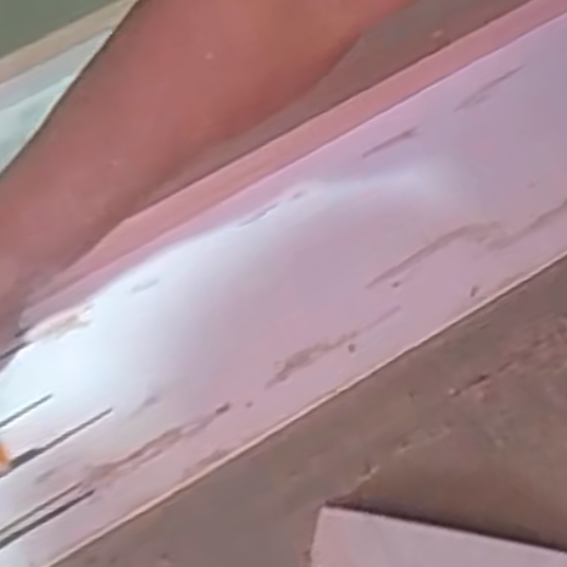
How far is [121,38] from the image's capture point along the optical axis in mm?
432

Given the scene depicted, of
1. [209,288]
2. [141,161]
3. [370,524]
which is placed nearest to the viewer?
[141,161]

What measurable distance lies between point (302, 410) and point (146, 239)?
0.146 metres

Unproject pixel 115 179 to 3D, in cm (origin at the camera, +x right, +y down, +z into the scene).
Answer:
(-7.7, -4.9, 46.2)

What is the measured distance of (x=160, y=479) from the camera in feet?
1.870

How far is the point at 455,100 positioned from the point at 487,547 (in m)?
0.272

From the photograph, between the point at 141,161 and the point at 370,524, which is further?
the point at 370,524

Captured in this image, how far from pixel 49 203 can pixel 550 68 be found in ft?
1.091

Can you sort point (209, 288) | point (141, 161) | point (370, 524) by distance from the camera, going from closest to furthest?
point (141, 161) → point (370, 524) → point (209, 288)

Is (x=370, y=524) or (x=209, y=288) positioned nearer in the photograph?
(x=370, y=524)

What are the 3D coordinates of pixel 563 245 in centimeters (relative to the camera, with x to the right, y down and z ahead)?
(16.8, -2.2, 57.3)

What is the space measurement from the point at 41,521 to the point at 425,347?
23.1 centimetres

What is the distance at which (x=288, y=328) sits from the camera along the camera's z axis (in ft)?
1.922

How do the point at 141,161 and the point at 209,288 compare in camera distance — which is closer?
the point at 141,161

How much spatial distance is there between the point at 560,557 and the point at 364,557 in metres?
0.104

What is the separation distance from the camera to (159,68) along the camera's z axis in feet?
1.398

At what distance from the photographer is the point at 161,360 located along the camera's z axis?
591 millimetres

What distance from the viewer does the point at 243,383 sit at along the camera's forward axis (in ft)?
1.901

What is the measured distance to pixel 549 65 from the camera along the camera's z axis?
61.4 centimetres

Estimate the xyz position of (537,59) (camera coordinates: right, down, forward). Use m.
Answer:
(0.167, -0.147, 0.616)

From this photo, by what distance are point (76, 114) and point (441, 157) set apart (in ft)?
0.804

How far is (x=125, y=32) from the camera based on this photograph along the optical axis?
0.431 m

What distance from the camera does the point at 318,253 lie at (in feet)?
1.960
